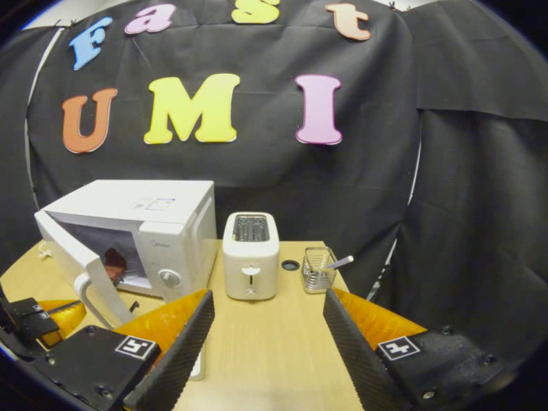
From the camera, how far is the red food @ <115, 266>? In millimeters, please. About 451 millimeters.
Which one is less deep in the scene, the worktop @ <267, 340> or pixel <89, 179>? The nearer one is the worktop @ <267, 340>.
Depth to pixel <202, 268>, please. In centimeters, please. 46.8 centimeters.
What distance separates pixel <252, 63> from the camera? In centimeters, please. Maybe 67.5 centimeters.
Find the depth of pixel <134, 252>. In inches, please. Its depth is about 20.0 inches.
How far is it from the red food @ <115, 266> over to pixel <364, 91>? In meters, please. Roughly 1.057 meters in a straight line.
